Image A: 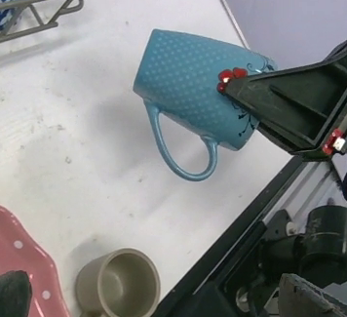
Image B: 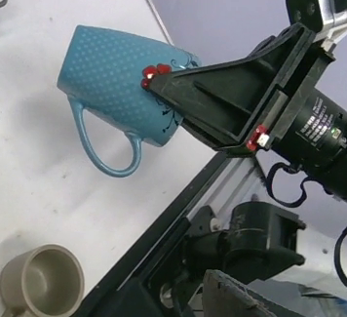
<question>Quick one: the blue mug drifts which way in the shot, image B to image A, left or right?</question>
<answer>right</answer>
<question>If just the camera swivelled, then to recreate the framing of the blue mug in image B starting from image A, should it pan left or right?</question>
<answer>right</answer>
